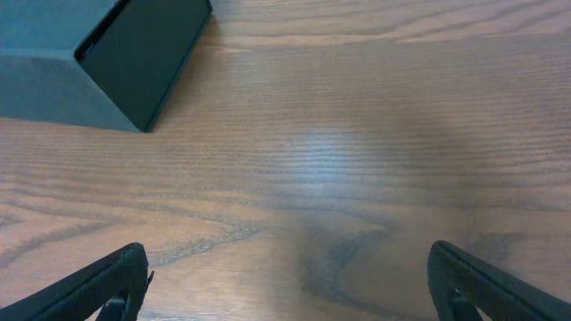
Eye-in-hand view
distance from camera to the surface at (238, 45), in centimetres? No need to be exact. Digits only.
30
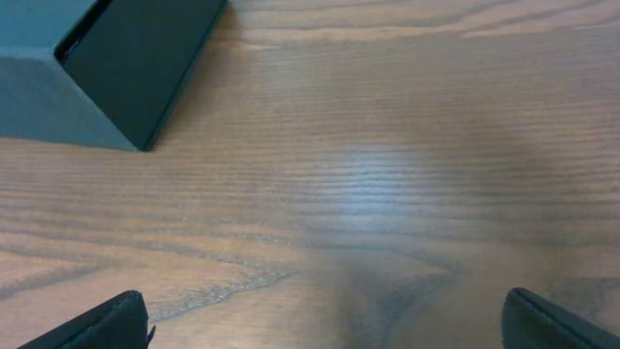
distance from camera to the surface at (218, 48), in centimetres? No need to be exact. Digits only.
31
